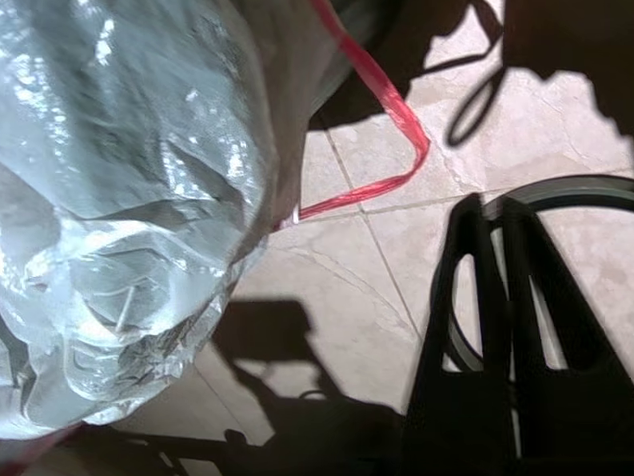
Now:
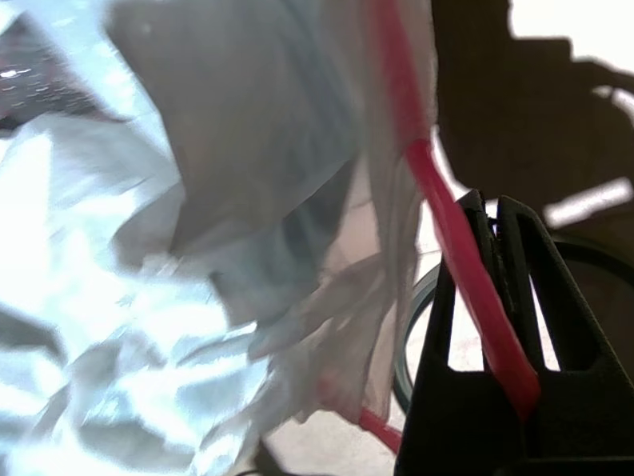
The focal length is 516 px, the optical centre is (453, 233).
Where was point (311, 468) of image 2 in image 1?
[367, 395]
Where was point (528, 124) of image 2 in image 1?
[578, 49]
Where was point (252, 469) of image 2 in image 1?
[316, 389]
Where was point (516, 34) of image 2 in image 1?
out of view
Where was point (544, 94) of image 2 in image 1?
[598, 10]
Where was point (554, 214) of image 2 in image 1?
[611, 157]
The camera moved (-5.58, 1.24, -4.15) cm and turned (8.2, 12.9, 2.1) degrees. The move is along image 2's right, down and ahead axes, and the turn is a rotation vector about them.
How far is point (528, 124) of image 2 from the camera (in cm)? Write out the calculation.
Match in image 1: (578, 49)
Lens distortion: small
With the camera's turn undone = (578, 49) rotated by (-8.2, -12.9, -2.1) degrees = (452, 131)
Disparity in x = 452 − 528 = -76 px
Pixels from centre = 452 − 453 = -1 px
Depth = (focal length × move right − pixels from centre × move ahead) / disparity = (516 × (-5.58) − (-1) × (-4.15)) / (-76) = (-2879.28 − 4.15) / (-76) = -2883.43 / (-76) = 37.9 cm
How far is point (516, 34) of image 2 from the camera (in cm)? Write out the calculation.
Match in image 1: out of view, so can't triangulate
Estimated depth ≈ 35.2 cm
